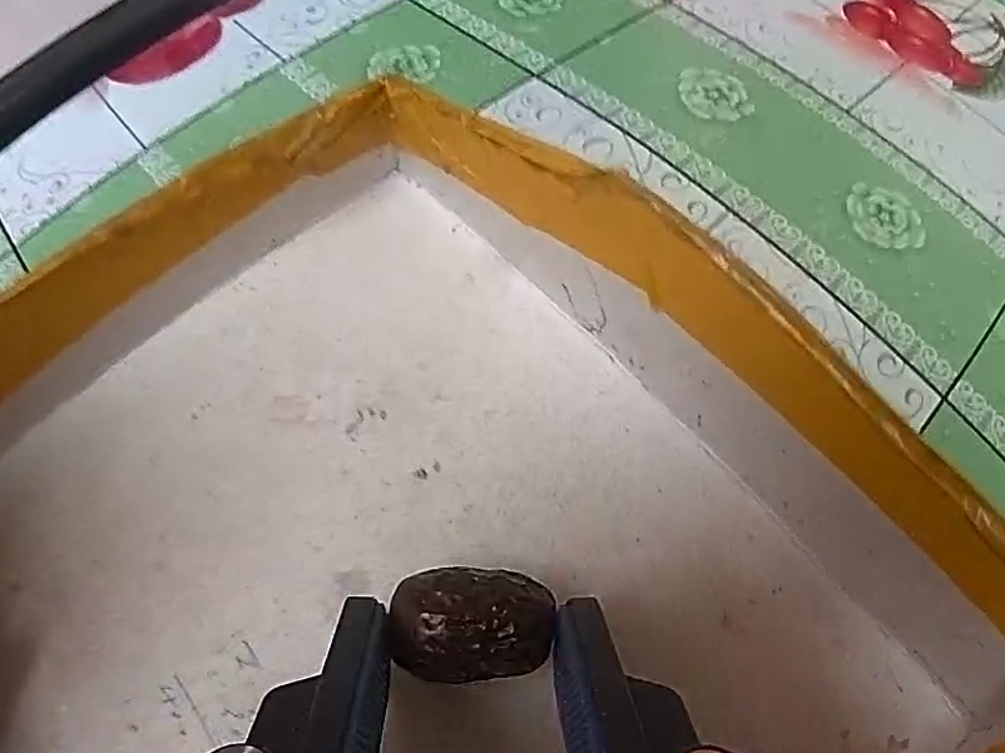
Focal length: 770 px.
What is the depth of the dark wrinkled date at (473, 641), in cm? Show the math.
Physical size ≈ 1.8 cm
Endpoints: (473, 566), (473, 683)
Size in the image = 683 - 566 = 117 px
Depth = focal length × physical size / size in the image = 770 × 1.8 / 117 = 11.8 cm
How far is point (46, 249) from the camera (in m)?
0.181
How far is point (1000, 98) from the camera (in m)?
0.195
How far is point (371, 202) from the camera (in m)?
0.174
